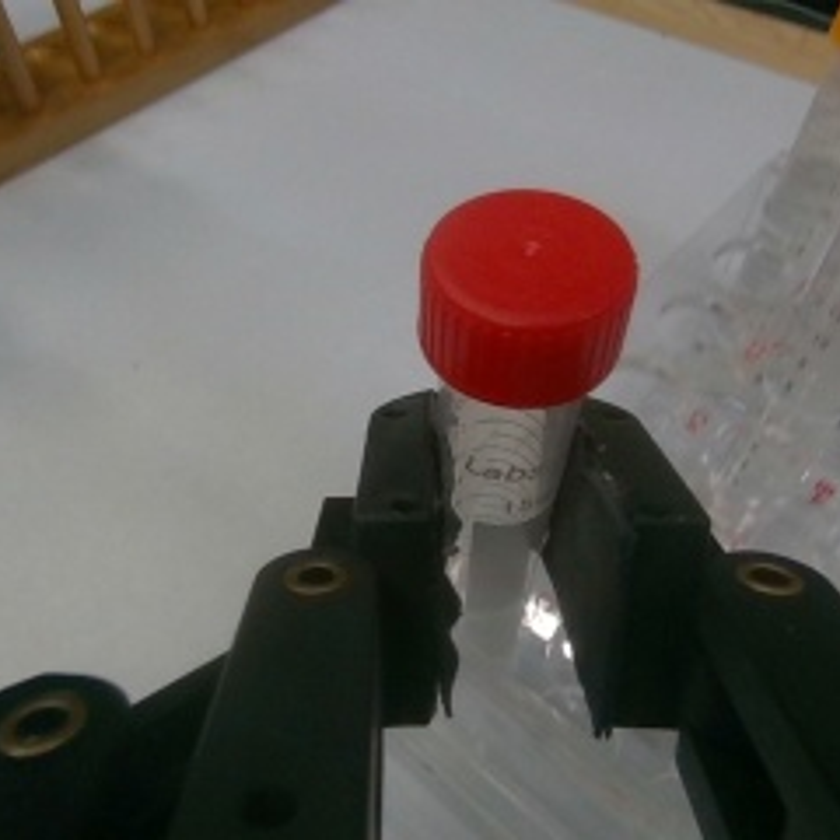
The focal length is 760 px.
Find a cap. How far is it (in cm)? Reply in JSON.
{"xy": [530, 253], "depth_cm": 6.1}
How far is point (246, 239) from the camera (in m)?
0.283
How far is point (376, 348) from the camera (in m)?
0.248
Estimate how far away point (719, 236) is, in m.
0.175
